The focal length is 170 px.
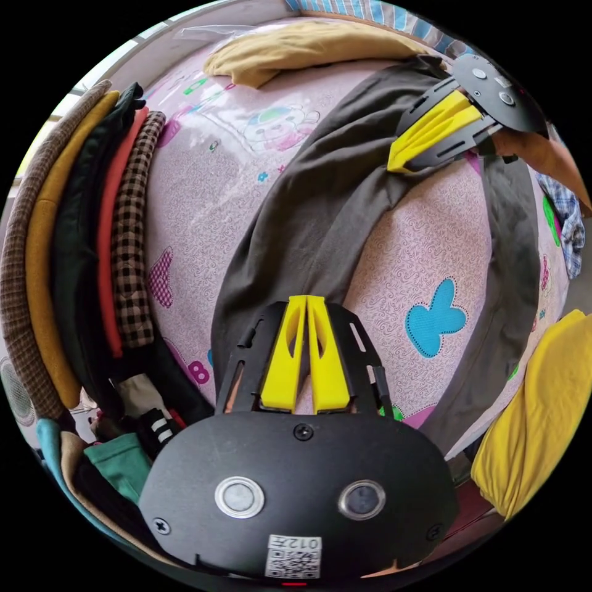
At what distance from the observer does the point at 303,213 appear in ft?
0.621

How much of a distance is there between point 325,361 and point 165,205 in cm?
35.6

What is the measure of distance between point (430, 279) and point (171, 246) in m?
0.383

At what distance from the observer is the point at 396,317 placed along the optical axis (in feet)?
0.622

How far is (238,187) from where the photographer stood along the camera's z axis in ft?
0.669

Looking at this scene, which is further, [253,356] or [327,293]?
[327,293]

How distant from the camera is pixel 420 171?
15.2 centimetres

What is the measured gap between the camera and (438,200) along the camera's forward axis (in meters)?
0.159

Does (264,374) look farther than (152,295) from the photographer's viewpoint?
No

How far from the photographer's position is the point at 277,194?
0.580 ft

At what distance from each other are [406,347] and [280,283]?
0.177m

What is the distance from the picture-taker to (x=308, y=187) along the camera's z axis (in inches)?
6.98

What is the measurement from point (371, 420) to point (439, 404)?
0.254 metres

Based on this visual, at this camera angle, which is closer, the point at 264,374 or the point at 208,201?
the point at 264,374

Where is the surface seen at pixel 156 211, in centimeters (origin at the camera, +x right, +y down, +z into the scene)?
(-26.5, -16.7, 23.6)

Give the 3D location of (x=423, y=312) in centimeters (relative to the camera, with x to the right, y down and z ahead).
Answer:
(15.7, 1.4, 18.2)

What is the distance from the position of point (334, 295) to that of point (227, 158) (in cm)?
26.4

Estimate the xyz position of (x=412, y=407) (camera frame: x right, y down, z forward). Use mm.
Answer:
(166, 155, 191)

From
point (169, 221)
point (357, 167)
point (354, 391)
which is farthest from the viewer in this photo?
point (169, 221)

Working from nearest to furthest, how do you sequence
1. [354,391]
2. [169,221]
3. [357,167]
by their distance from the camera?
1. [354,391]
2. [357,167]
3. [169,221]

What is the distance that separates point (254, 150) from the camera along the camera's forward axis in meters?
0.195

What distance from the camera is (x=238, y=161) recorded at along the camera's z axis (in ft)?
0.658

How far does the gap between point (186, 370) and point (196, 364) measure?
0.036m
